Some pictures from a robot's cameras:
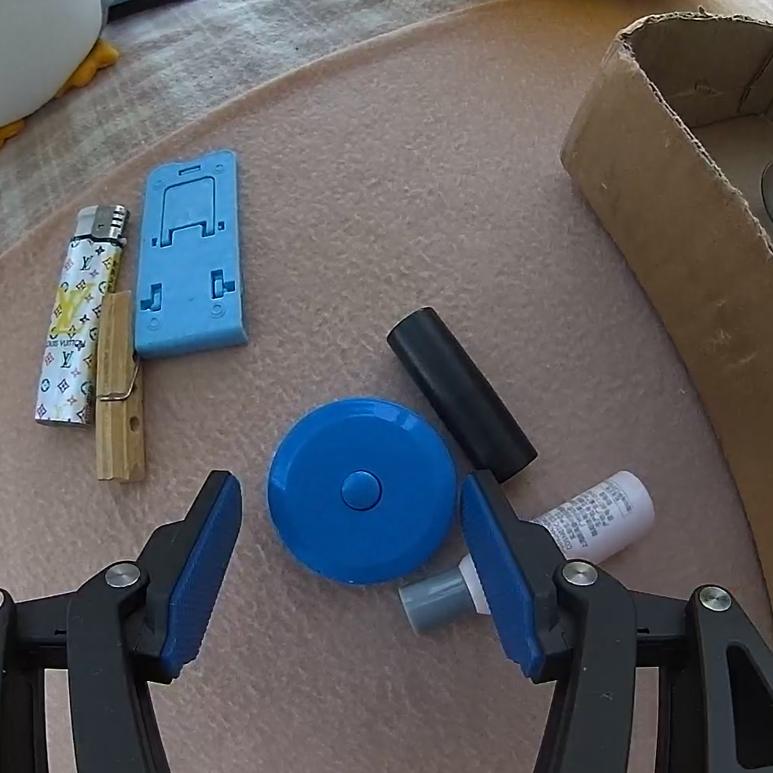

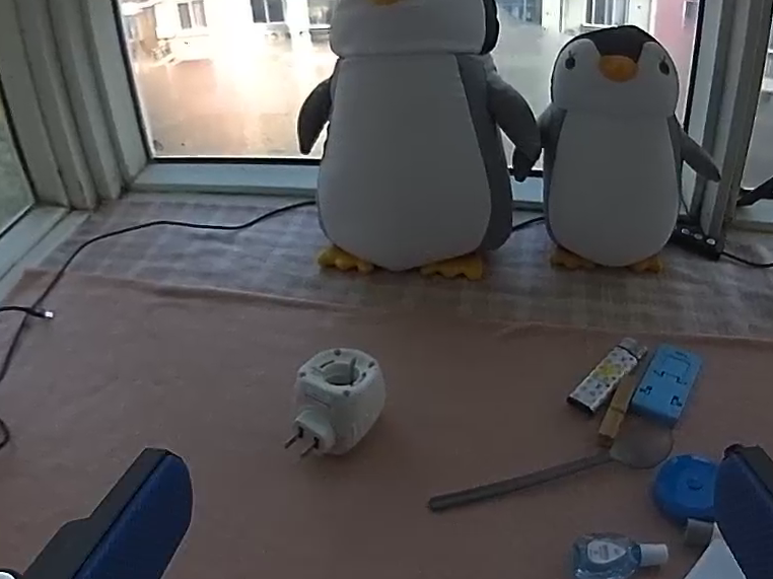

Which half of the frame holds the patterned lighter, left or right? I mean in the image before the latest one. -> left
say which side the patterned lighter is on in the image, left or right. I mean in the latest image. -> right
